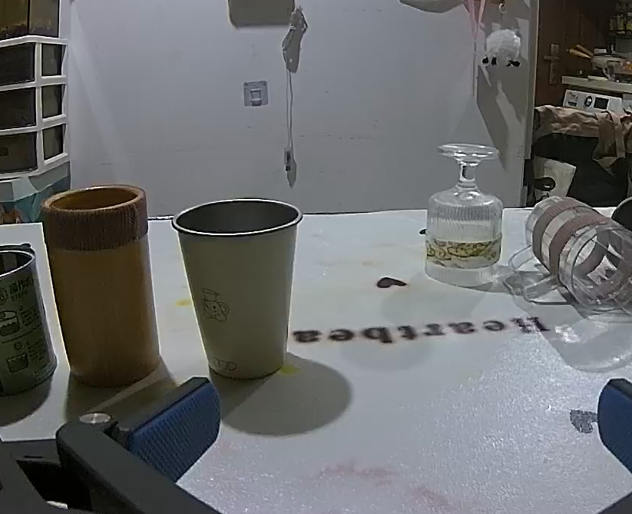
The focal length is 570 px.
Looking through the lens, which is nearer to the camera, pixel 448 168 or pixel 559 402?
pixel 559 402

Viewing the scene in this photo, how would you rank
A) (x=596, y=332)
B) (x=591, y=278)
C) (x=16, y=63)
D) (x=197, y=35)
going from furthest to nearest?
(x=197, y=35), (x=16, y=63), (x=591, y=278), (x=596, y=332)

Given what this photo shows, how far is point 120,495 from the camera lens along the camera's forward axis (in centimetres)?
7.5

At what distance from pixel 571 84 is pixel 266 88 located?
2.489 meters

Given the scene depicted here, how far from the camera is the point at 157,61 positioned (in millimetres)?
1236

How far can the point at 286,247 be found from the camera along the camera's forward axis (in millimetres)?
349

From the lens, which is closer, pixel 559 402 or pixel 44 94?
pixel 559 402

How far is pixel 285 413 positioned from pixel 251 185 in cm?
104.6

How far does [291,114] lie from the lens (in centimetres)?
129.2

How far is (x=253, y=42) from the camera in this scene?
4.049 ft

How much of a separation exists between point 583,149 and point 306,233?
1054mm

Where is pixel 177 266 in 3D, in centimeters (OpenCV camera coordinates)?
(-14.1, 1.0, 57.4)

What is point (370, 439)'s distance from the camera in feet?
1.006

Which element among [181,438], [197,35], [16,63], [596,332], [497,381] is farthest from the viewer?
[197,35]

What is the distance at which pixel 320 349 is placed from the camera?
16.07 inches

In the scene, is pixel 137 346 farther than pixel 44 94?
No

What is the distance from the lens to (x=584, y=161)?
1.403 meters

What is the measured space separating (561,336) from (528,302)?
6.8cm

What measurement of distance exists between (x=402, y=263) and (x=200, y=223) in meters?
0.257

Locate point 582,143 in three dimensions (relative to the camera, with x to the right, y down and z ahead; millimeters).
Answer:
(703, -306, 1392)

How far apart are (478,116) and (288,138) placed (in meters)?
0.455

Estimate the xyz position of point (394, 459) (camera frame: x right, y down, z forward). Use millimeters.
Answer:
(39, 107, 289)

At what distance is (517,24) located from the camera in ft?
4.010
